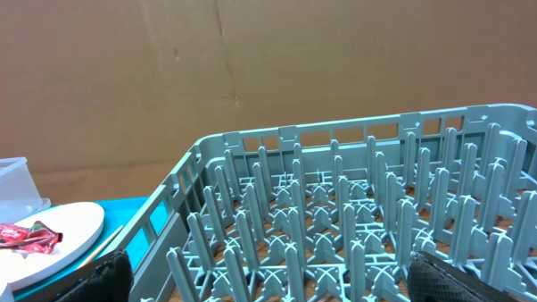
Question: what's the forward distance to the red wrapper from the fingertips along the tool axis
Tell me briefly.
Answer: 22.8 cm more.

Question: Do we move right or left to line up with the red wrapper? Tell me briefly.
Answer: Left, that's it.

